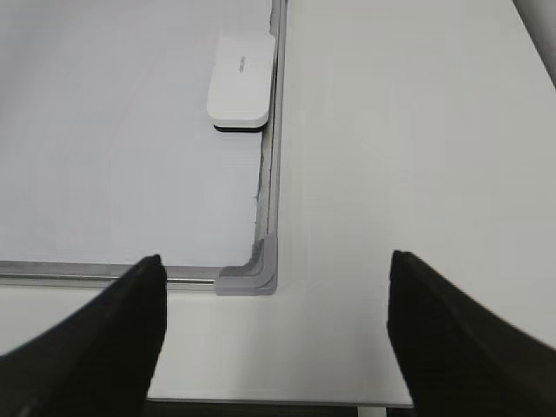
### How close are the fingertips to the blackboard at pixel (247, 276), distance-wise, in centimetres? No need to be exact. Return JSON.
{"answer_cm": 22}

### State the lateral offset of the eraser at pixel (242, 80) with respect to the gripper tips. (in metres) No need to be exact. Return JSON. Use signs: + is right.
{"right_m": -0.03}

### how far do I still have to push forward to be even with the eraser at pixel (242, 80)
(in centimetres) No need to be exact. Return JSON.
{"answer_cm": 36}

